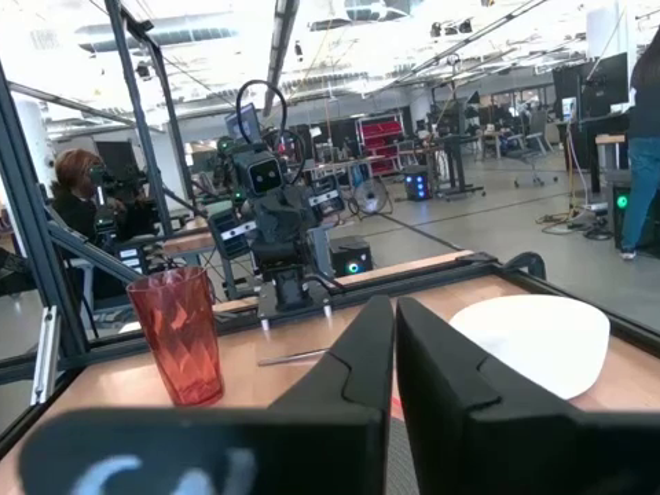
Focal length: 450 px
Between point (165,371) and point (502,114), what's the distance? [centimetres] Just the number. -> 451.6
Between point (451,135) and point (645,183), what's the distance? [centimetres] Just the number. -> 215.8
Between point (13,142) and point (198,382), what's the distance? [centimetres] Just the number. -> 37.6
